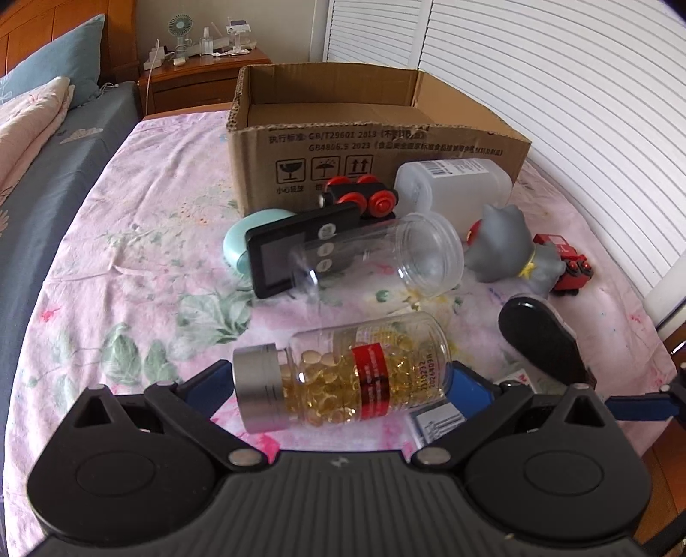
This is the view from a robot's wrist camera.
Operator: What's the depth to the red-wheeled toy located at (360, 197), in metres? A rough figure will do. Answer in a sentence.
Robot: The camera sees the red-wheeled toy located at (360, 197) at a depth of 0.19 m.
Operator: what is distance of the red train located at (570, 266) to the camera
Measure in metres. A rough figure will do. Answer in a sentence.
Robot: From the lens, the red train located at (570, 266) is about 0.20 m away.
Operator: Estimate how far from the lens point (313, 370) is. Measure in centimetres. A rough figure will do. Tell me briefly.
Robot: Along the camera's viewing axis, point (313, 370) is 13 cm out.
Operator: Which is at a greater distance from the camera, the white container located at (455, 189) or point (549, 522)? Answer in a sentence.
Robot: Of the pair the white container located at (455, 189) and point (549, 522), the one farther out is the white container located at (455, 189).
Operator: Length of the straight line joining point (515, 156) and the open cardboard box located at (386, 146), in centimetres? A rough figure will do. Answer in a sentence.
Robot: Taking depth into account, point (515, 156) and the open cardboard box located at (386, 146) are 13 cm apart.
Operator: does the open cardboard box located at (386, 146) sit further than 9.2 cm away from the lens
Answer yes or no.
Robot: yes
